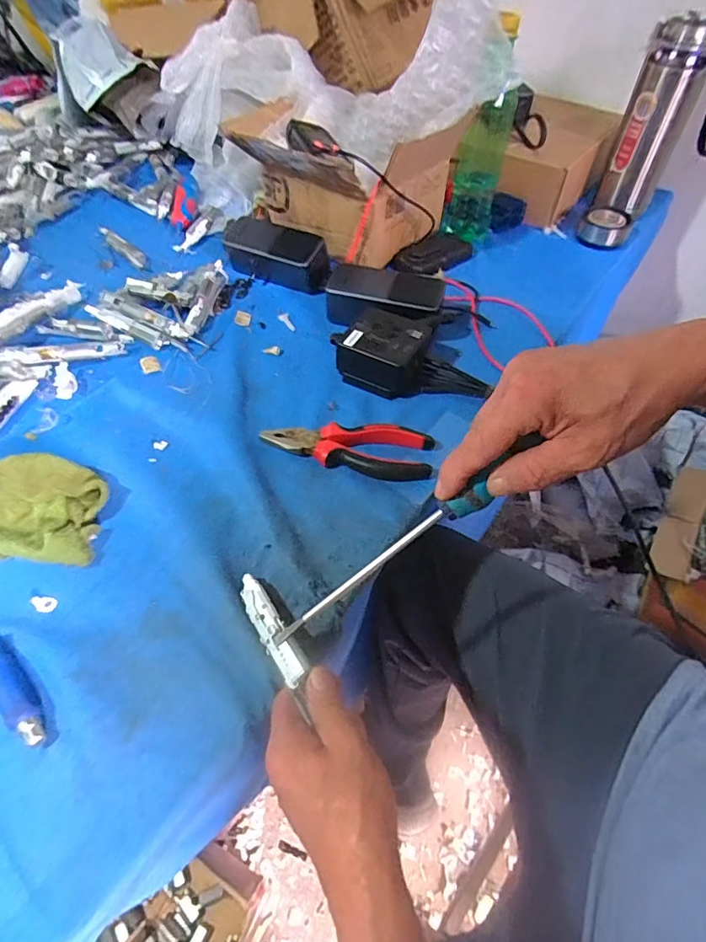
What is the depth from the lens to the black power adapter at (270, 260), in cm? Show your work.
Edge pixels: (223, 237), (329, 270)
Real size parallel to the image plane ≈ 14.0 cm
Size in pixels = sqrt((329 - 223)^2 + (270 - 237)^2) = 111 px
Focal length ≈ 490 px
Distance = focal length * real size / size in pixels = 490 * 14.0 / 111 = 61.8 cm
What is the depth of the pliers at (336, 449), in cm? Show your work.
Edge pixels: (260, 439), (435, 442)
Real size parallel to the image plane ≈ 16.3 cm
Size in pixels = sqrt((435 - 260)^2 + (442 - 439)^2) = 175 px
Distance = focal length * real size / size in pixels = 490 * 16.3 / 175 = 45.6 cm
